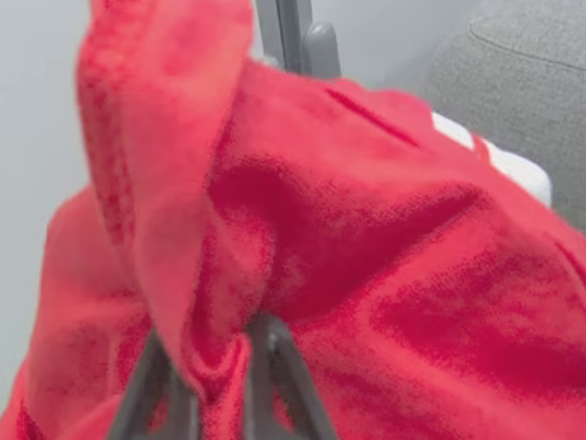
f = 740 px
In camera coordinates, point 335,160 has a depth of 0.096 m.
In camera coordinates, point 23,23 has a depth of 0.523 m.
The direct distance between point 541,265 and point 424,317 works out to 0.019 m.
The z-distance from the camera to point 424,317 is 0.098 m.
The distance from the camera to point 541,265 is 0.103 m.
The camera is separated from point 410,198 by 0.098 m.
